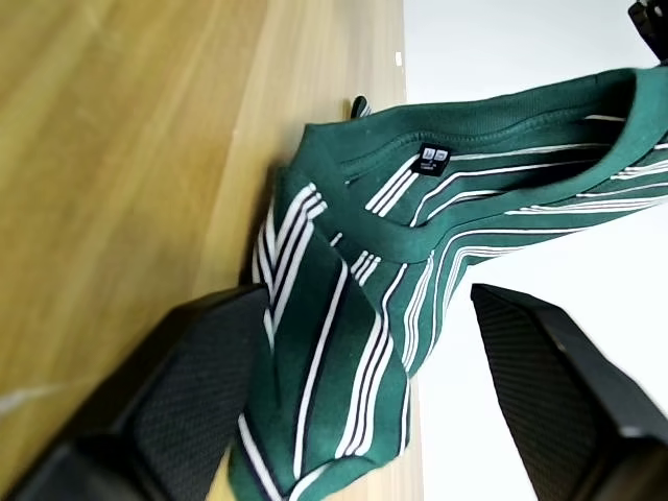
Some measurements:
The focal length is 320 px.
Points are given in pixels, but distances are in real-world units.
Distance, pixel (174, 98) to pixel (653, 112)? Roughly is fine. Write numbers in words.
Answer: twenty centimetres
pixel (653, 112) further from lens than pixel (174, 98)
Answer: yes
Determine the distance from pixel (531, 344) to pixel (376, 429). Roughly is fine. Write numbers in words.
Answer: nine centimetres
Estimate the camera's range to pixel (376, 429). Roughly is fine. Write numbers in words.
Answer: thirteen centimetres
How far off is pixel (276, 391) from whoever took this picture? Roughly is fine. Write numbers in words.
Answer: eleven centimetres
Between pixel (258, 272) and pixel (531, 344), which is further from where the shot was taken?
Answer: pixel (258, 272)
Depth estimate for pixel (43, 69), please. Roughly is fine. Write numbers in words.
Answer: six centimetres
